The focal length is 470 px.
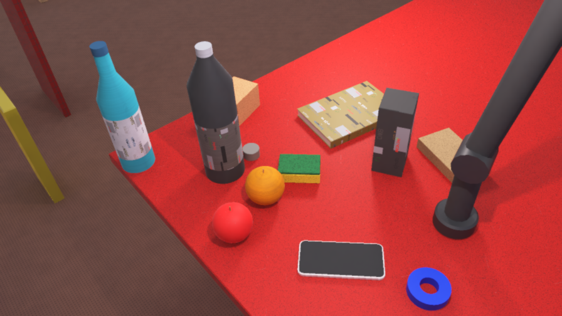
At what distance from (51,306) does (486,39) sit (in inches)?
66.49

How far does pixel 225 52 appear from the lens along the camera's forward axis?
2862 millimetres

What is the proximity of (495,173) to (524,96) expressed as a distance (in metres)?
0.381

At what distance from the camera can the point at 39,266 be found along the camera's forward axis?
5.878 ft

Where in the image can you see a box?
(394, 131)

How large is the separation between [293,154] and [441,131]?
0.341m

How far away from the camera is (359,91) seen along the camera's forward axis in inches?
47.57

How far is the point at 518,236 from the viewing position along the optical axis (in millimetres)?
888

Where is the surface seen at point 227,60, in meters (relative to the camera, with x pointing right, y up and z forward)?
(-0.313, 0.576, 2.793)

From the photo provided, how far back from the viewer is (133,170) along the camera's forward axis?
1054 millimetres

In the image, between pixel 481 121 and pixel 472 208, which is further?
pixel 472 208

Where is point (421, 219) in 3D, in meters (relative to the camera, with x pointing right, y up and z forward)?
(0.275, -0.121, 0.928)

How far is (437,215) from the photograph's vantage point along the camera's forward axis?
2.926 feet

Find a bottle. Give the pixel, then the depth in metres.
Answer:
(216, 116), 0.897 metres

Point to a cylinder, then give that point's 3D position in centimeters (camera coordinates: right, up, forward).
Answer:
(251, 152), at (-6.7, 1.3, 106.0)

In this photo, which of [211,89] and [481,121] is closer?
[481,121]

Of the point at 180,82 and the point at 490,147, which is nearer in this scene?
the point at 490,147

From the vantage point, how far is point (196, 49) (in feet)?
2.739

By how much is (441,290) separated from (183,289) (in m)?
1.116

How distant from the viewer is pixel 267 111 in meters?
1.202
